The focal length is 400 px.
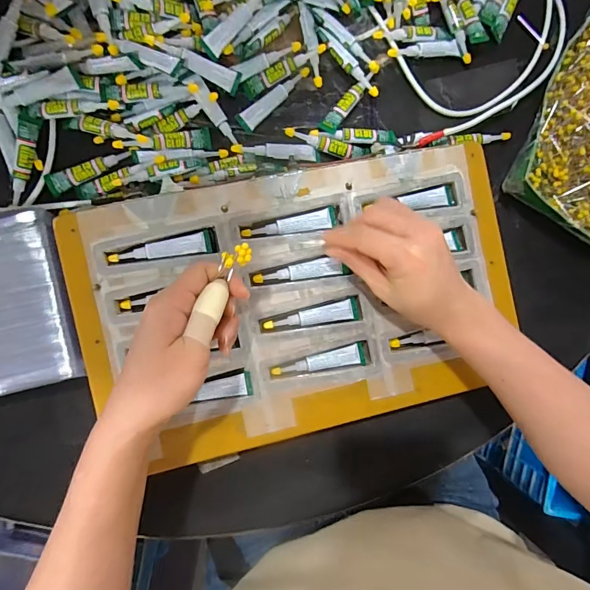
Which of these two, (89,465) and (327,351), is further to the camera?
(327,351)

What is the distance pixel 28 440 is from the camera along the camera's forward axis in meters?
0.350

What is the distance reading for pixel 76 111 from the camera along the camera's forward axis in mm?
348

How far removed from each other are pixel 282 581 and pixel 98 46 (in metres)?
0.459

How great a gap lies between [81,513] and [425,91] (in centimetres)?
45.8

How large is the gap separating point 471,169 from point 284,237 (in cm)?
18.7

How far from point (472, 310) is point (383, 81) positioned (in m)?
0.251

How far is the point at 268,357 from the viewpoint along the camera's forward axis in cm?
34.8

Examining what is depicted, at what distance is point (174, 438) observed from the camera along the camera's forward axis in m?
0.336

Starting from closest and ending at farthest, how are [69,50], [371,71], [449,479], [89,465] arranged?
[89,465] → [69,50] → [371,71] → [449,479]

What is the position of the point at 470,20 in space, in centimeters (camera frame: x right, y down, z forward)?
(17.3, -27.2, 39.6)

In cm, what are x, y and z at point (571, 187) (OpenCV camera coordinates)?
(28.6, -11.1, 41.4)

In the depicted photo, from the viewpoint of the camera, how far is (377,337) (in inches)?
14.16

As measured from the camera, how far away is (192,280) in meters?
0.273

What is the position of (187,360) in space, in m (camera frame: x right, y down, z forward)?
(-0.067, 0.041, 0.251)

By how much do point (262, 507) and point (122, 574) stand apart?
5.37 inches

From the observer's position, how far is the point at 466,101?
1.353ft

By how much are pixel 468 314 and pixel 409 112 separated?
0.741 feet

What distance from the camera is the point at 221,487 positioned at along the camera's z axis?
1.241 feet

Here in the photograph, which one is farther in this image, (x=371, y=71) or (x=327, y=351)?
(x=371, y=71)

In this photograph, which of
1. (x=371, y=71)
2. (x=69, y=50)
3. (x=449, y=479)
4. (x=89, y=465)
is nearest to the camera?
(x=89, y=465)

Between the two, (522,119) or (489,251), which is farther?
(522,119)

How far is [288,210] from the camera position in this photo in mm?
351
